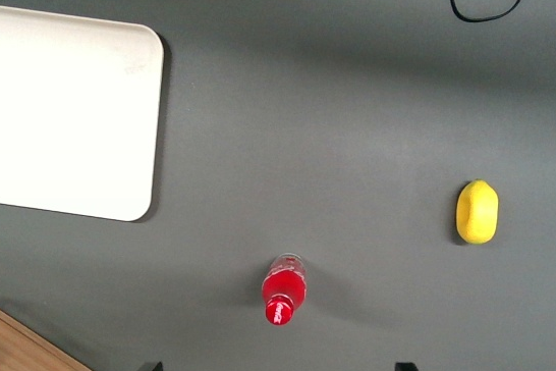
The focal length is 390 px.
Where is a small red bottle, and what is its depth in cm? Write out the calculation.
Position in the image: (284, 285)
Edge pixels: (262, 289), (306, 289)
Apparent span = 306 - 262 = 44 px
Physical span ≈ 5.2 cm
Depth = focal length * physical span / apparent span = 390 * 5.2 / 44 = 46.1 cm
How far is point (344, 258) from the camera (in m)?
0.574
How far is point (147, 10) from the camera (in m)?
0.531
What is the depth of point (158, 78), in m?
0.542
